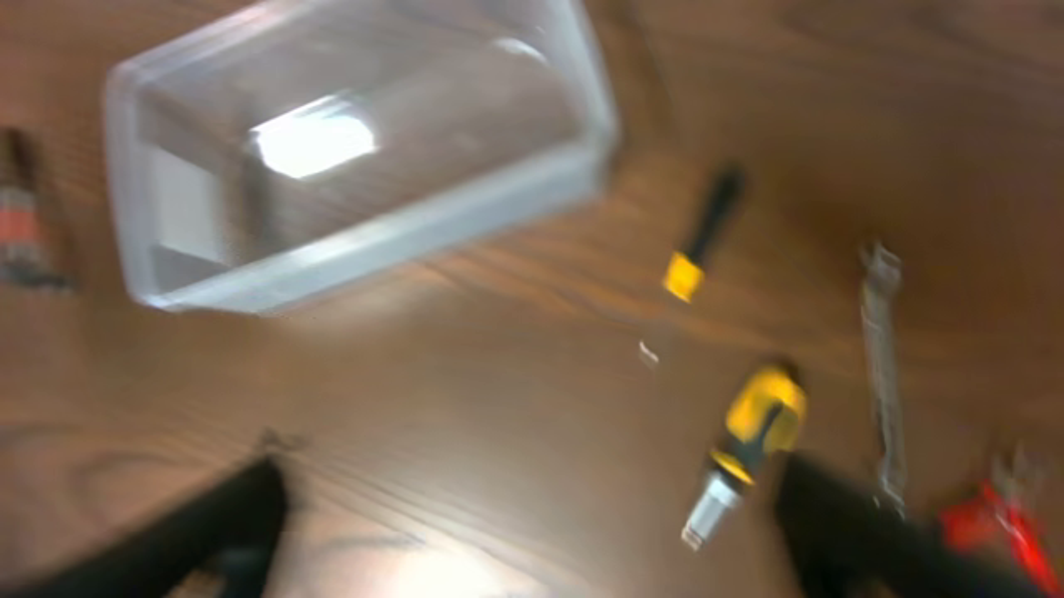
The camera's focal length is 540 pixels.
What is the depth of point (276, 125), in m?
0.463
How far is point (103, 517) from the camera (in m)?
0.422
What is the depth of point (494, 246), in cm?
40.6
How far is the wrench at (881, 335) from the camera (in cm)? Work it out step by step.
Actual size ~ 15.9 cm
Edges: (879, 244), (887, 495)
Size in the image = sqrt((887 - 879)**2 + (495 - 244)**2) = 251 px
Distance = focal length * actual size / size in the image = 540 * 15.9 / 251 = 34.2 cm
